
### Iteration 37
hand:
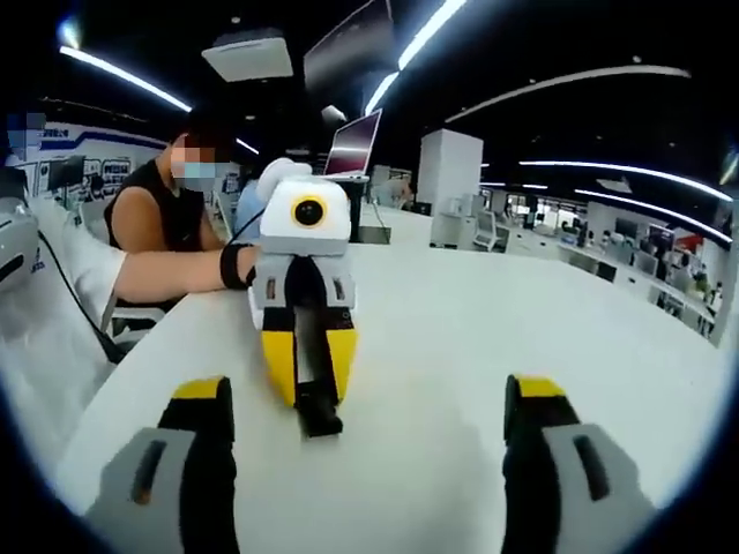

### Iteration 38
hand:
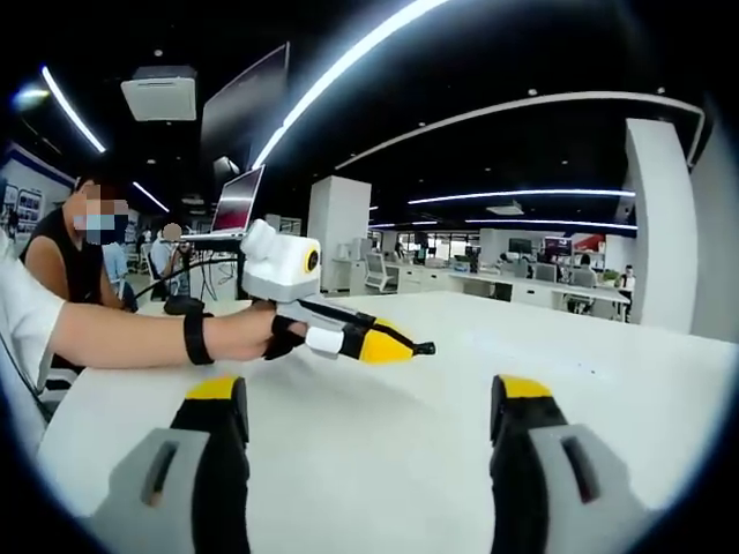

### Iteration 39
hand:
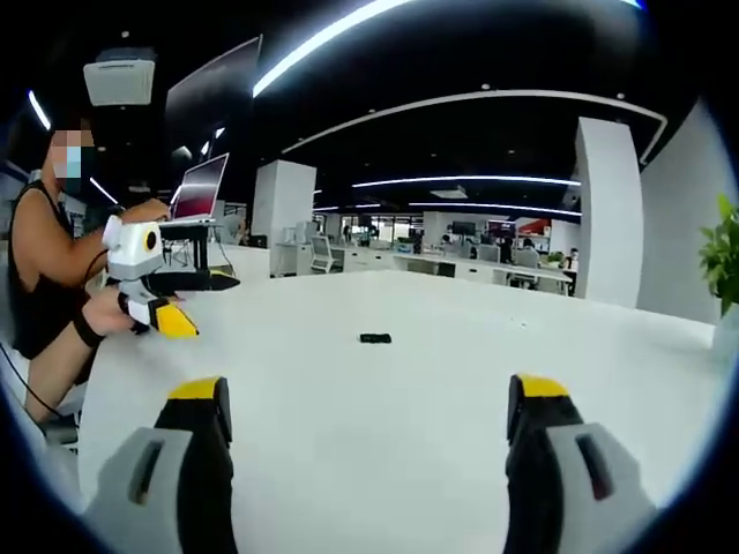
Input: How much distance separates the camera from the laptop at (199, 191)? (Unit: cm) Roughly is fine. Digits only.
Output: 71
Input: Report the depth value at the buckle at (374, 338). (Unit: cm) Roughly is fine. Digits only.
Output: 33
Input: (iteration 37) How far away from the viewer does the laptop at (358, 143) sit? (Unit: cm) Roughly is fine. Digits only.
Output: 75
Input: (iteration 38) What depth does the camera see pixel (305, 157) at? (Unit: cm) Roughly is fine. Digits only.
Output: 416
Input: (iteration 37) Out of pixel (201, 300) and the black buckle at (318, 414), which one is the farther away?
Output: pixel (201, 300)
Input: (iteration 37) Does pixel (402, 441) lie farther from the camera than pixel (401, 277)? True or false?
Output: false
